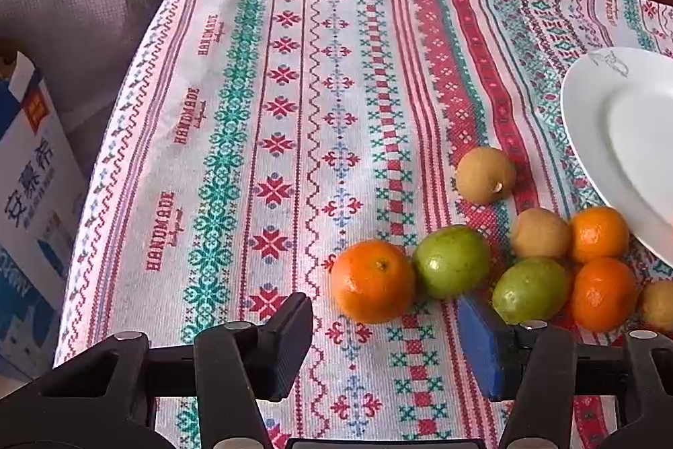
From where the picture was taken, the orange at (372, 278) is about 0.185 m away.
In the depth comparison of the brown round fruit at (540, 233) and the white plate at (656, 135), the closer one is the brown round fruit.
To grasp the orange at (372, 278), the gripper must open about 0.032 m.
